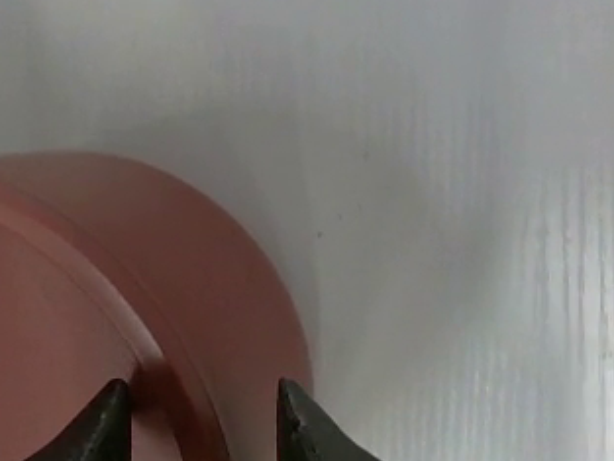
Compute the depth of the point at (x=522, y=55) in camera coordinates.
0.21 m.
What is the distance between the camera and the point at (x=120, y=59)?
0.23 m.
Compute the depth of the point at (x=153, y=218) in camera coordinates.
0.17 m.
The point at (x=159, y=155) and the point at (x=120, y=59): distance?
0.03 m.
Measure how far the point at (x=257, y=295) and the point at (x=454, y=375) are from each other.
0.07 m.
Find the real distance, not the image one, between the point at (x=522, y=55) and the point at (x=212, y=116).
0.09 m.
